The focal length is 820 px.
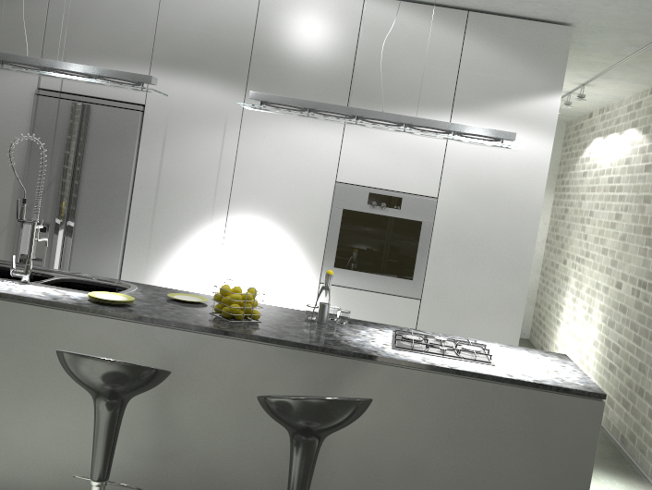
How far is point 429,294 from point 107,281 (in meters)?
2.14

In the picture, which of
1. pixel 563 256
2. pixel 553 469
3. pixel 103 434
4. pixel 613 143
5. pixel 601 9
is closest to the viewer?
pixel 103 434

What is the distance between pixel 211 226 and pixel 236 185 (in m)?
0.33

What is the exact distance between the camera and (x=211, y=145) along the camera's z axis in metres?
5.62

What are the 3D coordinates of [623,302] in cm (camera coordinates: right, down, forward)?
(258, 50, 698)

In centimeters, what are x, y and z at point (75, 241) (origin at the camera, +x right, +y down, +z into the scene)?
(-172, -2, 571)

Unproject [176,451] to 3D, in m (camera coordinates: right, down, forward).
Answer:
(-0.68, 0.95, 3.81)

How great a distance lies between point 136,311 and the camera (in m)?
3.87

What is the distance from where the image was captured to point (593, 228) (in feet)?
27.9

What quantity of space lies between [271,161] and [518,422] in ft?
8.77

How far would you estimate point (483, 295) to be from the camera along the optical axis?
5.52m

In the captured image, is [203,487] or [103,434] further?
[203,487]

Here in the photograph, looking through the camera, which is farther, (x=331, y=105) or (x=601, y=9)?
(x=601, y=9)

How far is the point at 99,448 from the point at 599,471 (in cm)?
377

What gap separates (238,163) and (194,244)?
0.64 metres

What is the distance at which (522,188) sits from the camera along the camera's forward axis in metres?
5.45

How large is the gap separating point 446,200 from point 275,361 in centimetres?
221

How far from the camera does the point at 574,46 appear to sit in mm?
6051

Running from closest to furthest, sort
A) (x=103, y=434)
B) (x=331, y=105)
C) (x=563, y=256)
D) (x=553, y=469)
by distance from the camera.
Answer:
1. (x=103, y=434)
2. (x=553, y=469)
3. (x=331, y=105)
4. (x=563, y=256)

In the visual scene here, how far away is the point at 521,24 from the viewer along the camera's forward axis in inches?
212

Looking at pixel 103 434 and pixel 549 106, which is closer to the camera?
pixel 103 434

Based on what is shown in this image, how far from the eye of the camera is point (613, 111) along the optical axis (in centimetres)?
842

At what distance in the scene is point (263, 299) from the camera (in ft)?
18.6
